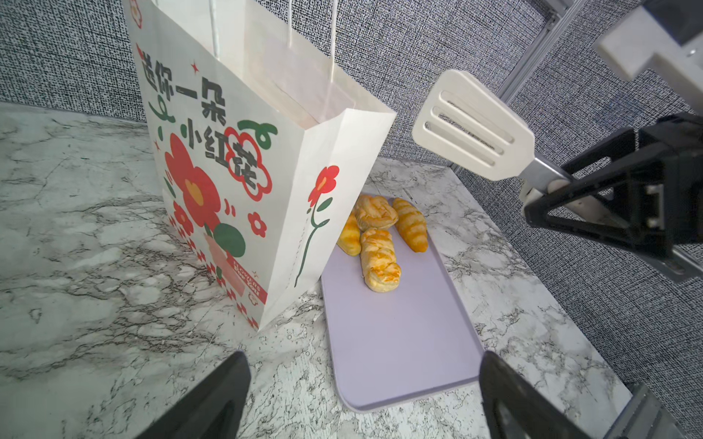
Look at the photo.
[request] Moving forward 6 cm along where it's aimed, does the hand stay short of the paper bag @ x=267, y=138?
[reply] Yes
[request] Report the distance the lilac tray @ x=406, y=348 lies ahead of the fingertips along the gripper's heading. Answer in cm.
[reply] 19.4 cm
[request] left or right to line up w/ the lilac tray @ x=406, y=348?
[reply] Right
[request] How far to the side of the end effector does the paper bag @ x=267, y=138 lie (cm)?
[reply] Left by 5.7 cm
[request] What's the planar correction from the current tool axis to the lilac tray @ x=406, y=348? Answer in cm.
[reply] Right by 7.1 cm / down by 23.6 cm
